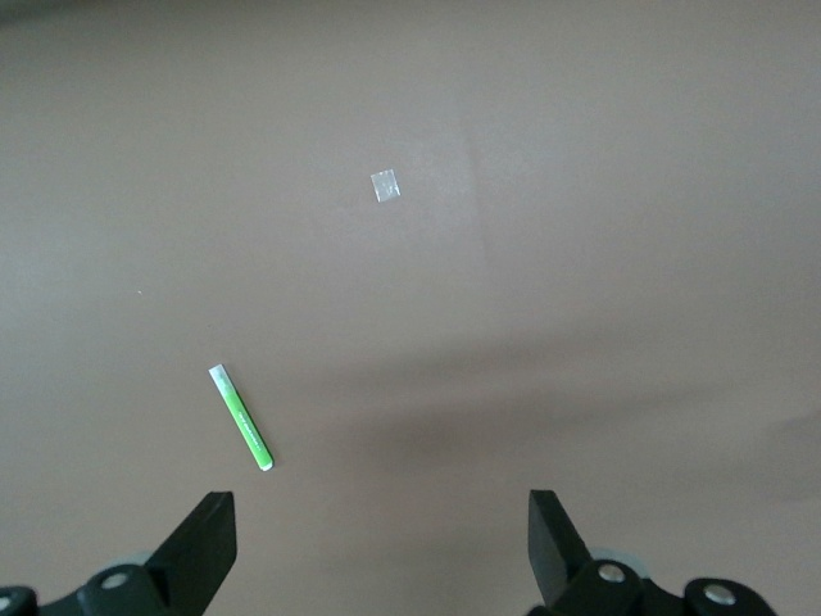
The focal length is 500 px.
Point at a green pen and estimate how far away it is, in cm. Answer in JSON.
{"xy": [218, 372], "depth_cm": 56.0}
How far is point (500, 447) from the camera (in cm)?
55.1
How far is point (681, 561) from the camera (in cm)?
55.3
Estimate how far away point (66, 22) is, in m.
0.53
